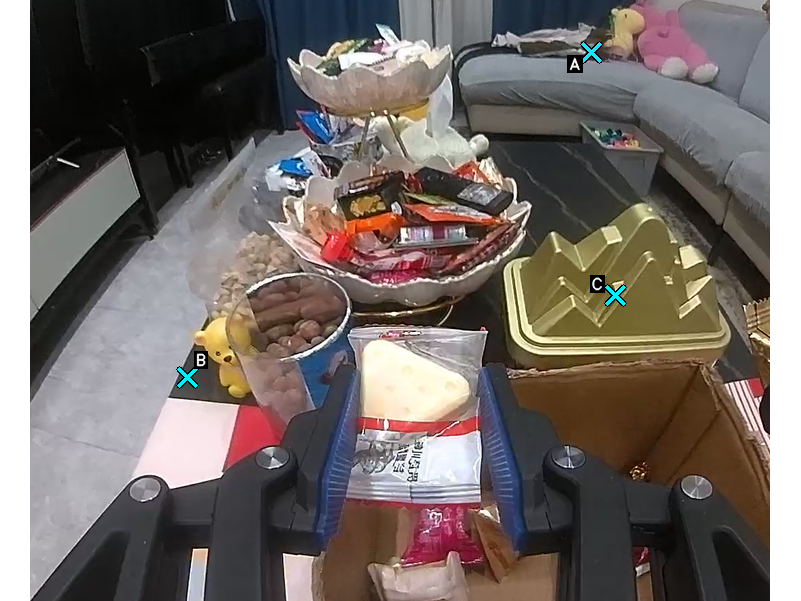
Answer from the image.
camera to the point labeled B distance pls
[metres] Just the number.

0.452

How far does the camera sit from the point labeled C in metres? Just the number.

0.308

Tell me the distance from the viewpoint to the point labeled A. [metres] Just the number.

1.707

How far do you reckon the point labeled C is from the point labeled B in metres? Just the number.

0.444

